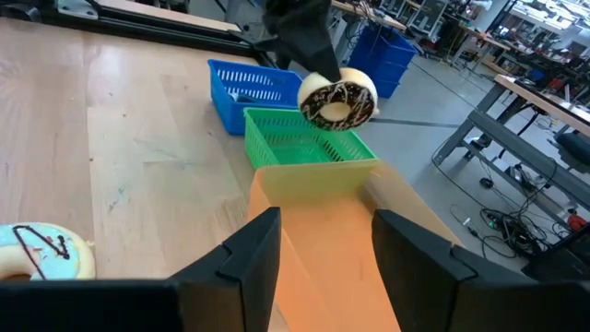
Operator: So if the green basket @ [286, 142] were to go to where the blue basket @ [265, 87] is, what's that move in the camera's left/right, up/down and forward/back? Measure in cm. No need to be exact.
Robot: Left by 4 cm, up by 10 cm, forward by 6 cm.
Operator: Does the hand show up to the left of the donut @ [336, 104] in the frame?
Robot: Yes.
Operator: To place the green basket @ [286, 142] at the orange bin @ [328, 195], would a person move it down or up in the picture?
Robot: Down.
